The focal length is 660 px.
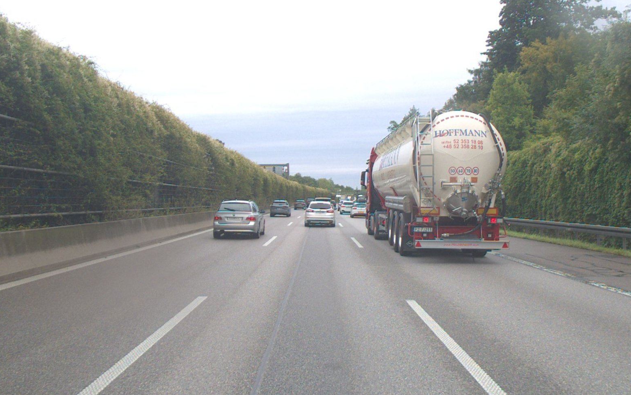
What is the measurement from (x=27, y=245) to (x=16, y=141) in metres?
2.56

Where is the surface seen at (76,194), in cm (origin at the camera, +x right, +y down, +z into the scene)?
(-644, -9, 1785)

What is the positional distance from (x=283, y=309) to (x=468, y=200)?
767cm

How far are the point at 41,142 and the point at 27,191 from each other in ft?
4.60

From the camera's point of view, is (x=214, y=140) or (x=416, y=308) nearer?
(x=416, y=308)

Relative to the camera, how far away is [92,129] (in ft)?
58.2

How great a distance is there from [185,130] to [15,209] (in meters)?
17.5

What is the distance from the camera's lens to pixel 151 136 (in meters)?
24.7

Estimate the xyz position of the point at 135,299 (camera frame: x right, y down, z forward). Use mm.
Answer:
(-2737, 1480, 10078)

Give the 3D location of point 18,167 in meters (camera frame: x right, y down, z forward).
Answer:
(-6.40, -0.62, 14.31)

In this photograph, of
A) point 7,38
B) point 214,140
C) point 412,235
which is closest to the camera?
point 7,38

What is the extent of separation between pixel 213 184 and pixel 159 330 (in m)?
32.3

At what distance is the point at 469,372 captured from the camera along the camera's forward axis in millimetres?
5870

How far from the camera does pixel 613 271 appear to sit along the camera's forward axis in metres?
14.4

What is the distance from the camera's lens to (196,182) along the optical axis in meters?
35.0

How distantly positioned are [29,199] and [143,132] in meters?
8.77

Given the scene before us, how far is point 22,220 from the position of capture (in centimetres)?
1496

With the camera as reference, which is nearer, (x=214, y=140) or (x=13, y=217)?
(x=13, y=217)

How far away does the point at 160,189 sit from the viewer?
2864 cm

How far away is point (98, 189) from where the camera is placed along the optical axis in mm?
18844

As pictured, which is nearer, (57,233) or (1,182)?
(1,182)

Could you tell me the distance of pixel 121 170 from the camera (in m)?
20.1

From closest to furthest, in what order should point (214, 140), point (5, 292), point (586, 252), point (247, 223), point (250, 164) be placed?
point (5, 292) → point (586, 252) → point (247, 223) → point (214, 140) → point (250, 164)
